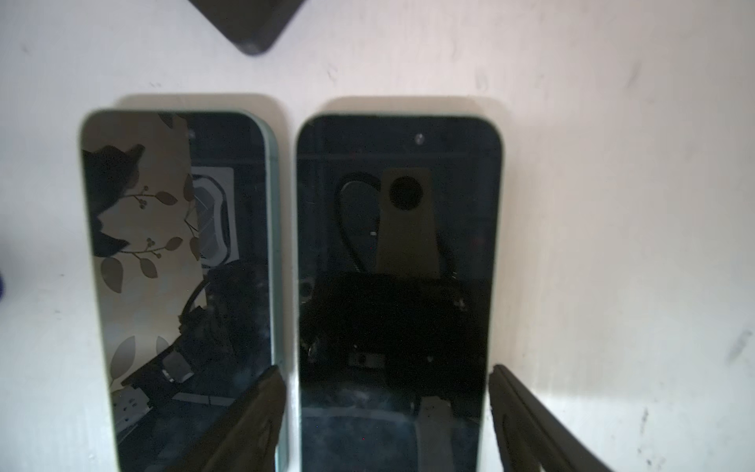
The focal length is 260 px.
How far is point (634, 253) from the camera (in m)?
0.10
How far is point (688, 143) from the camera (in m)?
0.09
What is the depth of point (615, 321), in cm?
10.1
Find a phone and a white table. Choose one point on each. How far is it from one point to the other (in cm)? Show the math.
Phone: pixel (399, 245), depth ~ 9.5 cm
White table: pixel (613, 205), depth ~ 9.7 cm
Offset in the image plane ~ 7.9 cm
Depth offset = 9.7 - 9.5 = 0.2 cm
Straight-line distance = sqrt(offset in the image plane**2 + depth offset**2) = sqrt(7.9**2 + 0.2**2) = 7.9 cm
